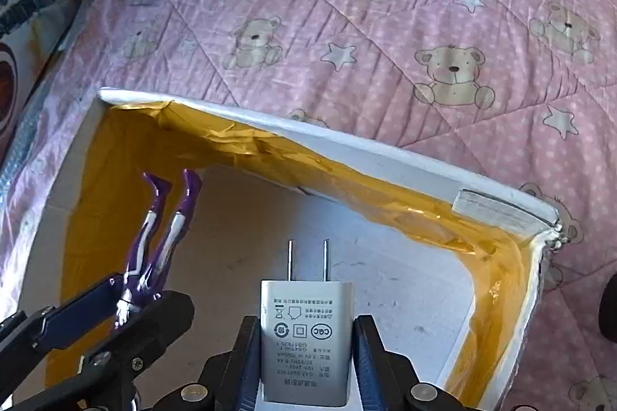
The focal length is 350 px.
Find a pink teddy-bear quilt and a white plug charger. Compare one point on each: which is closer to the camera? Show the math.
Pink teddy-bear quilt: at (422, 29), depth: about 23.7 cm
White plug charger: at (305, 342), depth: about 10.7 cm
Depths: 10.7 < 23.7
Answer: white plug charger
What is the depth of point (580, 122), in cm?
18.4
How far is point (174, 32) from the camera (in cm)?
33.5
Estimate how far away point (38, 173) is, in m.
0.365
